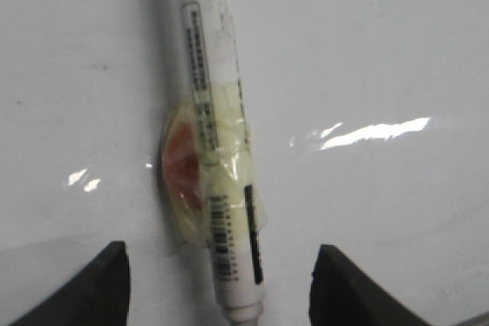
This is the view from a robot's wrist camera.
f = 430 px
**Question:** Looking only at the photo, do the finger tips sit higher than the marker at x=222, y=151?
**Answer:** no

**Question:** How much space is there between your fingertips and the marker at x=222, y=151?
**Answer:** 3.3 centimetres

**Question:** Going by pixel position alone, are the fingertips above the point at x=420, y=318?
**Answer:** yes

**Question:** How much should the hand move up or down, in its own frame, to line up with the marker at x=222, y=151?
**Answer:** up 3.0 centimetres

